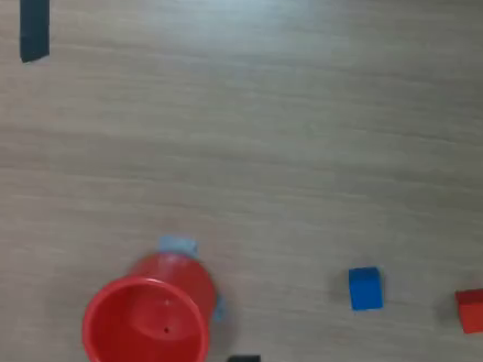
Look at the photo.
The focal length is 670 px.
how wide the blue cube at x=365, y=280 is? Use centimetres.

Best guess: 2.5 cm.

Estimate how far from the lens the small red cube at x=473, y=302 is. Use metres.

0.541 m.

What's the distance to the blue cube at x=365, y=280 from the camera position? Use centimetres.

About 54.0 cm.

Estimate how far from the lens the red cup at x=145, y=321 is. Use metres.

The depth is 0.575 m.

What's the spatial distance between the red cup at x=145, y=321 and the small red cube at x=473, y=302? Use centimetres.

Close to 27.4 cm.

